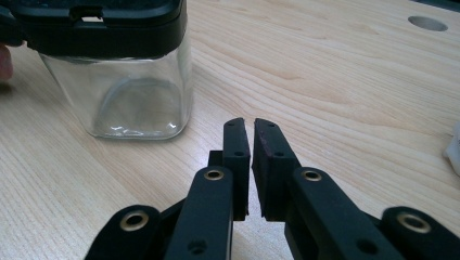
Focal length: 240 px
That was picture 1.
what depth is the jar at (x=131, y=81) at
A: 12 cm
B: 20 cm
A: 12 cm
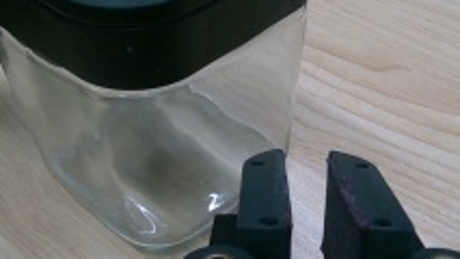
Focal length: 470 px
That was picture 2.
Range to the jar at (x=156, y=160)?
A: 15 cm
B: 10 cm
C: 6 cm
A: 15 cm
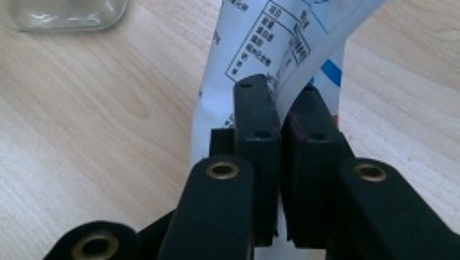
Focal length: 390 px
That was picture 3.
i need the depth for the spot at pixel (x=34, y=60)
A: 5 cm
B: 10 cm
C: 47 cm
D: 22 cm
D: 22 cm
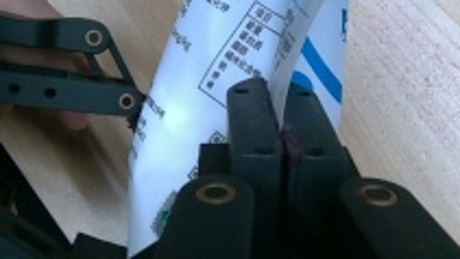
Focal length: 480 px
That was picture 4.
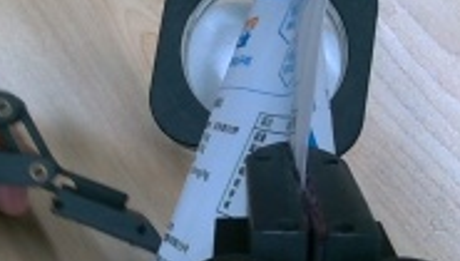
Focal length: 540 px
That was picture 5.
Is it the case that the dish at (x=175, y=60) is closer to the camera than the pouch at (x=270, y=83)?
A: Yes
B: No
B: No
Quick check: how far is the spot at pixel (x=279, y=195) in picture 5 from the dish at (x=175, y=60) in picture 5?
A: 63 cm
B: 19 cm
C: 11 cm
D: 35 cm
C: 11 cm
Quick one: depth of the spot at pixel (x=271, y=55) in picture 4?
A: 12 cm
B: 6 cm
A: 12 cm
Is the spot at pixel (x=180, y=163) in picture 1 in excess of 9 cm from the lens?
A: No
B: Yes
B: Yes
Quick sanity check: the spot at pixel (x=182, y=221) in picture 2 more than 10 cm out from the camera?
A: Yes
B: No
A: Yes
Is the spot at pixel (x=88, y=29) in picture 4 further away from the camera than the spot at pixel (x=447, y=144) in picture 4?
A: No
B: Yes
A: No
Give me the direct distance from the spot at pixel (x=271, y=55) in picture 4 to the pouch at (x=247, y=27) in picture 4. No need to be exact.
1 cm.
